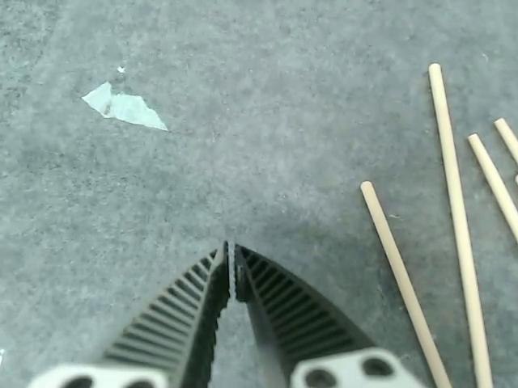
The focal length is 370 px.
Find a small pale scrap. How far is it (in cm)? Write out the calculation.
Location: (126, 108)
Edges: (90, 92), (165, 126)
Size in the image = √((165 − 90)² + (126 − 92)²) = 82 px
True size ≈ 3.7 cm
Depth = focal length × true size ÷ size in the image = 370 × 3.7 ÷ 82 = 16.7 cm
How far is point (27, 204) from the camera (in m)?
0.154
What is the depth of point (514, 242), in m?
0.157
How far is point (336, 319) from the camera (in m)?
0.091
